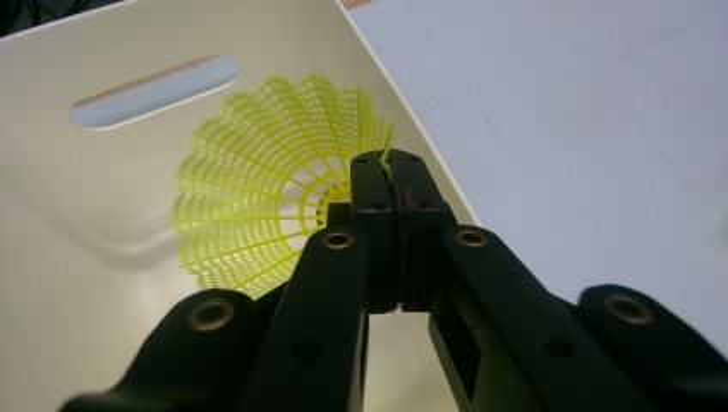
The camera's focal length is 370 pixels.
Query: Do you think the surface at [668, 119] or the surface at [28, 220] is closer to the camera?
Result: surface at [28, 220]
Query: Are the camera and the surface at [129, 344] separated by more than 9 centimetres?
Result: yes
Query: how much further back is the surface at [648, 96] compared to the surface at [18, 150]
Report lengths in centimetres. Number only.
Result: 16.0
Query: What's the depth to the surface at [533, 122] in centimetres? Number only.
Result: 31.7
Query: Work out how far the surface at [48, 345] is from the camera's viewpoint. Report lengths in centimetres. Number only.
Result: 21.1
